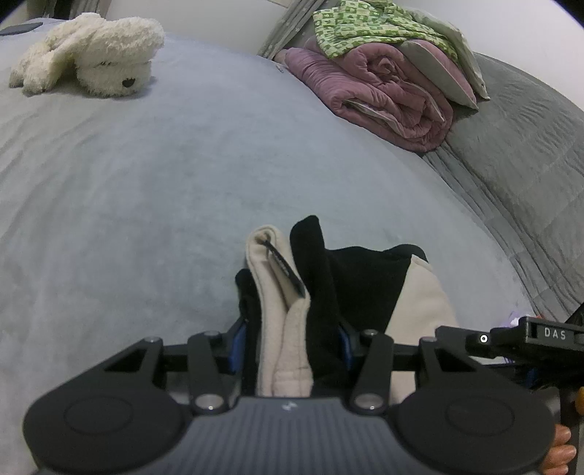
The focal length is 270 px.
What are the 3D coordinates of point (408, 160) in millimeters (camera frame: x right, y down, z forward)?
(358, -287, 725)

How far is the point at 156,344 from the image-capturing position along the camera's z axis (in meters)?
0.09

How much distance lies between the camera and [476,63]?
2.060 ft

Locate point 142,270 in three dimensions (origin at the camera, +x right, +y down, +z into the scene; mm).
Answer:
(-88, 8, 146)

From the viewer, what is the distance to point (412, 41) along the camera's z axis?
0.58 meters

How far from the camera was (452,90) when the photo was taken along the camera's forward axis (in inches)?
28.07

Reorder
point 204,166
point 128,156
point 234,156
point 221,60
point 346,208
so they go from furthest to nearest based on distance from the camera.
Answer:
1. point 221,60
2. point 346,208
3. point 234,156
4. point 204,166
5. point 128,156

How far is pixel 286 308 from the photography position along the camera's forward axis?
129 mm

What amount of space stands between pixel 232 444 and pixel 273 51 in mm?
2313

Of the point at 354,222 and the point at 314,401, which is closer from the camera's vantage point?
the point at 314,401

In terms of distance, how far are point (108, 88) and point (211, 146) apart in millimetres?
184

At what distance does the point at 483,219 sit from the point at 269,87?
0.73 m

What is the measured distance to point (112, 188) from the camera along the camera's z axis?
0.563 feet

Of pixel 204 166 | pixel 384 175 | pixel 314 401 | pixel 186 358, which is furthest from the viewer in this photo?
pixel 384 175

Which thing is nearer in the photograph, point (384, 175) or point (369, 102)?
point (384, 175)

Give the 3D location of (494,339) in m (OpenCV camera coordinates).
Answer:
(0.128, 0.052, 0.128)

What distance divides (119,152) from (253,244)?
6.62 inches

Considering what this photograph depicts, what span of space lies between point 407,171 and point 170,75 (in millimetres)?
588

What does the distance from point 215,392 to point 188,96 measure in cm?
42.9

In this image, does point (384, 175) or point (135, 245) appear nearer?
point (135, 245)

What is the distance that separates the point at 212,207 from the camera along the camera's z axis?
0.696 feet

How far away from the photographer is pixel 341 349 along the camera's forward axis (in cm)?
10.6

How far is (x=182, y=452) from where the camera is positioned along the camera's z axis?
4.1 cm
